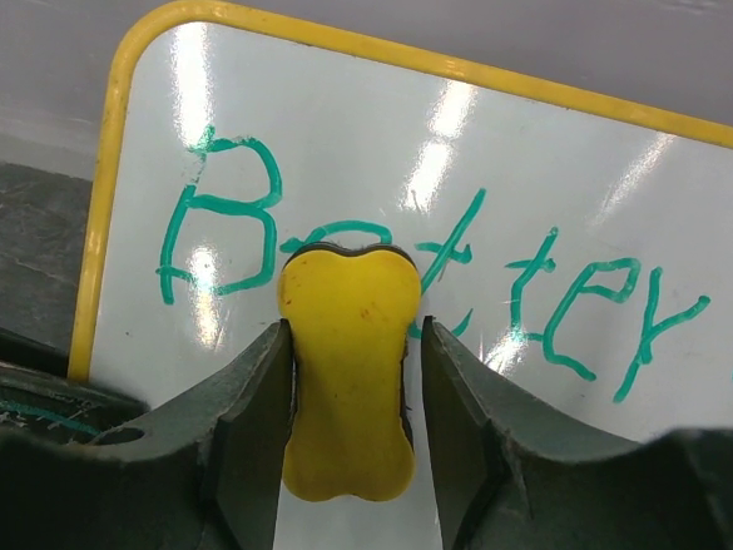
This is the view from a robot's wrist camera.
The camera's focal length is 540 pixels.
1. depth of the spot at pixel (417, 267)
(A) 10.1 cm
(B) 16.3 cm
(B)
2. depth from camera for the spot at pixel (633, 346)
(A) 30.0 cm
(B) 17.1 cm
(B)
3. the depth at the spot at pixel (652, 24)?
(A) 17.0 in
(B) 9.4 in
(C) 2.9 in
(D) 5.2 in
(B)
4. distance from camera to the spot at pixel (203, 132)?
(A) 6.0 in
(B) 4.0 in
(A)
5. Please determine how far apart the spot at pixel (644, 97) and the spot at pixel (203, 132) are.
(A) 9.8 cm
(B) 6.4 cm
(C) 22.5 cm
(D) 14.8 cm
(C)
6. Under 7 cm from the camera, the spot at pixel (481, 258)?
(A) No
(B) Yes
(A)
